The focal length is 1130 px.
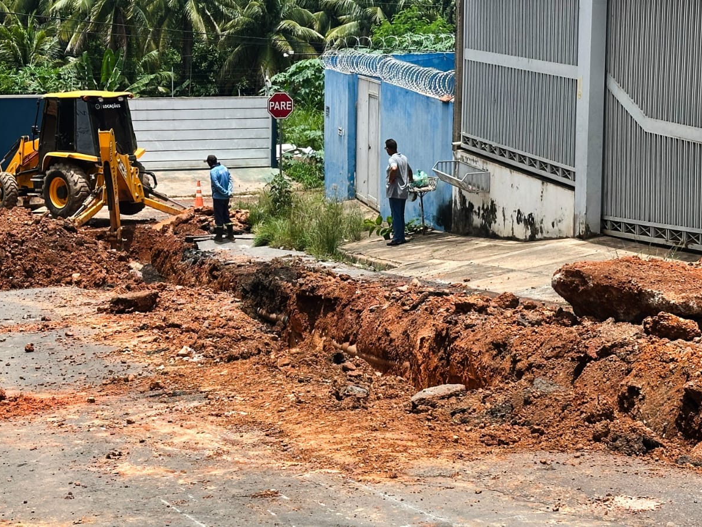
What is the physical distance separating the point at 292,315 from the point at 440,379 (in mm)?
3441

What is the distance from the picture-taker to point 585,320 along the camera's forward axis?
9.56 metres

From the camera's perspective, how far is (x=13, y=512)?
6.62m

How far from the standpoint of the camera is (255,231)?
19.0 meters

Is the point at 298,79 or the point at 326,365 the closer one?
the point at 326,365

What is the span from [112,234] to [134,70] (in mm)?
23269

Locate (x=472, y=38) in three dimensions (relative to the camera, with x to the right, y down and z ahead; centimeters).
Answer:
(204, -378, 1908)

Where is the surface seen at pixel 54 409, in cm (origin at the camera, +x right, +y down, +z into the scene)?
(-257, 126, 971)

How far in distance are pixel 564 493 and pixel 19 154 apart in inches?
697

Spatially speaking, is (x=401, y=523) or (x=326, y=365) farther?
(x=326, y=365)

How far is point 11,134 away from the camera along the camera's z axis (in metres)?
30.7

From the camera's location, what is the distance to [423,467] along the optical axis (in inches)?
287

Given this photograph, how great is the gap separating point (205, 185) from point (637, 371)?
22.8 metres

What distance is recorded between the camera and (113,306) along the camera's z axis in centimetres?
1446

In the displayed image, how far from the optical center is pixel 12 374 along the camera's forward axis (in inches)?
447

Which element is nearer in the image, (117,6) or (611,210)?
(611,210)

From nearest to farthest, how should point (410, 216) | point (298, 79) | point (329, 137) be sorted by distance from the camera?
1. point (410, 216)
2. point (329, 137)
3. point (298, 79)

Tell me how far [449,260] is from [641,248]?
261 centimetres

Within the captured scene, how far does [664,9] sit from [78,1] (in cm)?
3319

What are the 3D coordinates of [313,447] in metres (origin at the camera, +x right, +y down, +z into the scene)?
(-0.27, 1.30, 7.96)

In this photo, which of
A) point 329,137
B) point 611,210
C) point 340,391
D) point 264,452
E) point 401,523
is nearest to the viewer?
point 401,523

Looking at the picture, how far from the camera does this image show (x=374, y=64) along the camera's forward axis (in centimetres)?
2222

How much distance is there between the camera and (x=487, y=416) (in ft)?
27.4
